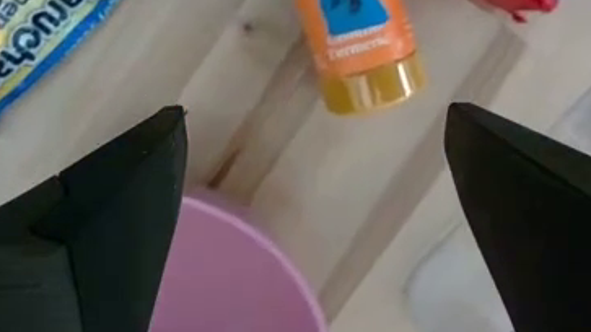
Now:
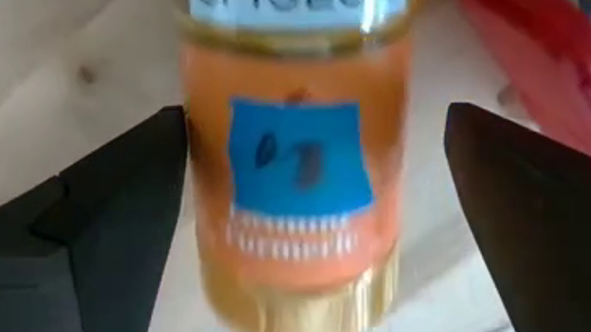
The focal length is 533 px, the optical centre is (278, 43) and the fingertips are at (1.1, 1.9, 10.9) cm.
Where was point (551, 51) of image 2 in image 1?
out of view
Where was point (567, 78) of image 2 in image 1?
out of view
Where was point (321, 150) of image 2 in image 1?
out of view
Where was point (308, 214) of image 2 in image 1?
[361, 27]
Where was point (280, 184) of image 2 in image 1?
[345, 14]
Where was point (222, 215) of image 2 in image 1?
[325, 47]
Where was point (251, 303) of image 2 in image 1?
[347, 89]
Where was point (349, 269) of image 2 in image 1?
[389, 55]
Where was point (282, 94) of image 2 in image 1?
out of view
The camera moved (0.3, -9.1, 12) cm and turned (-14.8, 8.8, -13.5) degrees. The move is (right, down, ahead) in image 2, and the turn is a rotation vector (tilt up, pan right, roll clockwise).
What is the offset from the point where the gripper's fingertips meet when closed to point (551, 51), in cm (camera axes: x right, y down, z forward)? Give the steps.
In image 1: out of view, so can't triangulate
Depth ≈ 9.6 cm
Right of the camera = (x - centre x) × depth / focal length = (551 - 278) × 9.6 / 533 = 4.9 cm
Down from the camera = (y - centre y) × depth / focal length = (51 - 43) × 9.6 / 533 = 0.1 cm
Offset = (right, down, depth) - fingertips = (4.9, 0.1, 9.6) - (1.1, 1.9, 10.9) = (3.8, -1.8, -1.3) cm
Between the fingers? no
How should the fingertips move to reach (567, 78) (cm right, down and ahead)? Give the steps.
In image 1: out of view, so can't triangulate
Depth ≈ 9.7 cm
Right of the camera = (x - centre x) × depth / focal length = (567 - 278) × 9.7 / 533 = 5.3 cm
Down from the camera = (y - centre y) × depth / focal length = (78 - 43) × 9.7 / 533 = 0.6 cm
Offset = (right, down, depth) - fingertips = (5.3, 0.6, 9.7) - (1.1, 1.9, 10.9) = (4.2, -1.3, -1.2) cm
Between the fingers? maybe
